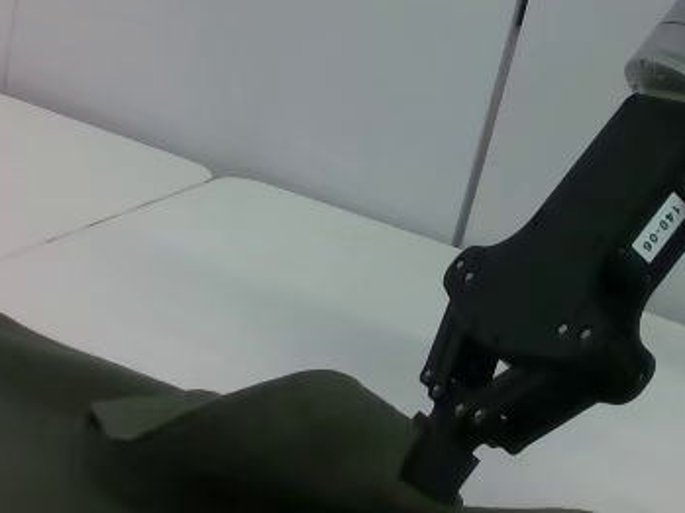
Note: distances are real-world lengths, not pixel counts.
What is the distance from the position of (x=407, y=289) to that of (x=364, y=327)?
79mm

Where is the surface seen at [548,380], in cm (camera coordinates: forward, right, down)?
(38.4, 6.6, 4.0)

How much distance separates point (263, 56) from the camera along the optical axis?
851 mm

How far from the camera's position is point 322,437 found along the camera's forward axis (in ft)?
1.45

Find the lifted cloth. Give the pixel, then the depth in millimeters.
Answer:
(289,415), 444 millimeters

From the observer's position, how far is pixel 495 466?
54.3cm

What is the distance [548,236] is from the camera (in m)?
0.40

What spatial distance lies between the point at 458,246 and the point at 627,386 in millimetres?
461

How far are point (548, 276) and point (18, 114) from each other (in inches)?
23.31

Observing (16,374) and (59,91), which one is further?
(59,91)

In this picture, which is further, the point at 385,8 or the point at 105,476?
the point at 385,8

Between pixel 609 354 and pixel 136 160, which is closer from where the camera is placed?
pixel 609 354

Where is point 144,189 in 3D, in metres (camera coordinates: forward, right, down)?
(0.792, -0.130, -0.044)

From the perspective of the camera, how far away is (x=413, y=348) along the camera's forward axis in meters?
0.65

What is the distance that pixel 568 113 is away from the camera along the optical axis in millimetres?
791

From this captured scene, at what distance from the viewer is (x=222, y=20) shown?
0.85 m

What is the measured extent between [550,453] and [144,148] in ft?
1.43

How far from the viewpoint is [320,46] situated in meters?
0.83
